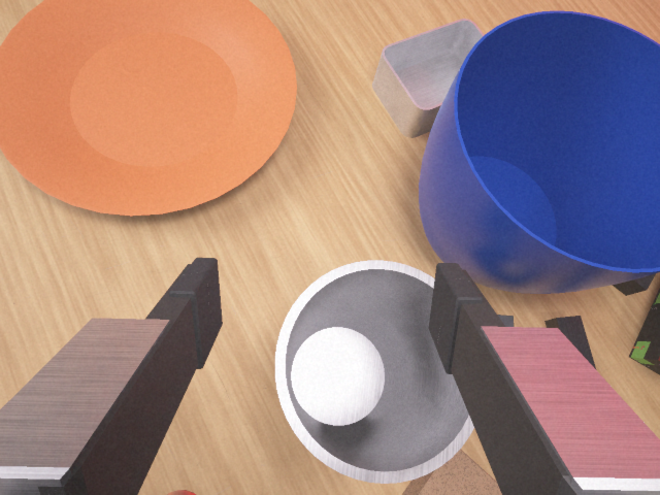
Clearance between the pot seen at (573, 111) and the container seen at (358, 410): 0.05 m
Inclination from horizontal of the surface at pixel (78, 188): 24 deg
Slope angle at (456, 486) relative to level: 0 deg
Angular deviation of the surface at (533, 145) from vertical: 18 deg
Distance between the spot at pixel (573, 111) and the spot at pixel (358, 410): 0.26 m
